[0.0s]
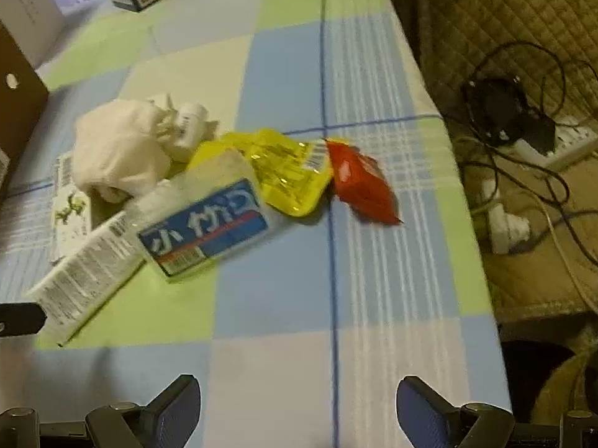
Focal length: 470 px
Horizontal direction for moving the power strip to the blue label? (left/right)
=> left
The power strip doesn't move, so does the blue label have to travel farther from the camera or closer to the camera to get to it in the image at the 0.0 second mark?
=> farther
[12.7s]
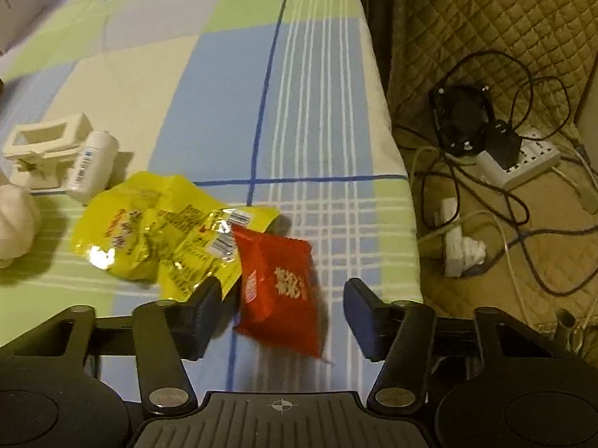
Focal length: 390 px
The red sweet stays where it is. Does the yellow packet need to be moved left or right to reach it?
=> right
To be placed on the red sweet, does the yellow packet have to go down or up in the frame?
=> down
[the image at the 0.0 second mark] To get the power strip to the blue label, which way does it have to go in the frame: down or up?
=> down
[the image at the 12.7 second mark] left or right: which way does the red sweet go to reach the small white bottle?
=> left
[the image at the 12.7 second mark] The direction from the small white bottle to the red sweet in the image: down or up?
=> down
